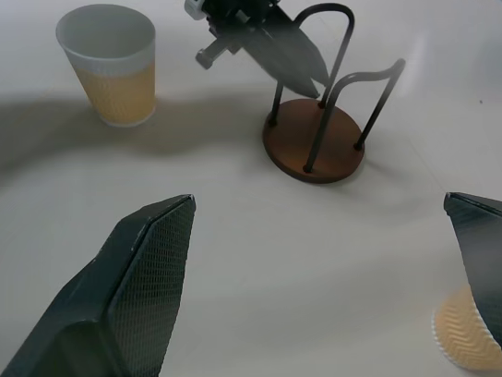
**From the image, estimate how long the cup at pixel x=107, y=40 really is.
(a) 52 mm
(b) 101 mm**
(b)

